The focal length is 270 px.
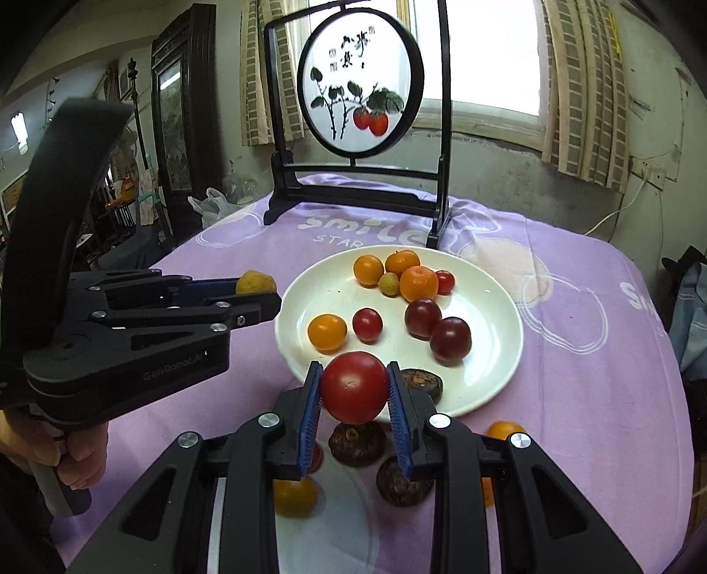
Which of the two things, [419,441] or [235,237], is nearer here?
[419,441]

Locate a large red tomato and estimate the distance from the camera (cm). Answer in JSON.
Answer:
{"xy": [354, 387], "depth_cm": 10.2}

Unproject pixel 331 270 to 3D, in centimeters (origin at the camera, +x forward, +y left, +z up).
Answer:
(34.8, 3.0, 3.8)

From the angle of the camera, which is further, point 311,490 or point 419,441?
point 311,490

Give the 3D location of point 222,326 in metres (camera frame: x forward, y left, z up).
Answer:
(0.100, 0.053, -0.010)

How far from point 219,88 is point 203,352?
1726 millimetres

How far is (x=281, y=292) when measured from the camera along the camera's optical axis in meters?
0.352

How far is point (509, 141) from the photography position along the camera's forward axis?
0.741 metres

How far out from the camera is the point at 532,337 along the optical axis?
0.259m

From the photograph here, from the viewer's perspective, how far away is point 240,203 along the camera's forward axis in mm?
1292

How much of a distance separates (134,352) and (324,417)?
18.1 centimetres

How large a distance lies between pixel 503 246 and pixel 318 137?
1.337 ft

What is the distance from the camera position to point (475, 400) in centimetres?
18.4

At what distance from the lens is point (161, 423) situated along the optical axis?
8.08 inches

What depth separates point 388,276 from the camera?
0.320m

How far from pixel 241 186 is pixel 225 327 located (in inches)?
61.10

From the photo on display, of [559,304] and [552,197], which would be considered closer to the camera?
[559,304]

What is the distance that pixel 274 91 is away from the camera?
1.352 ft
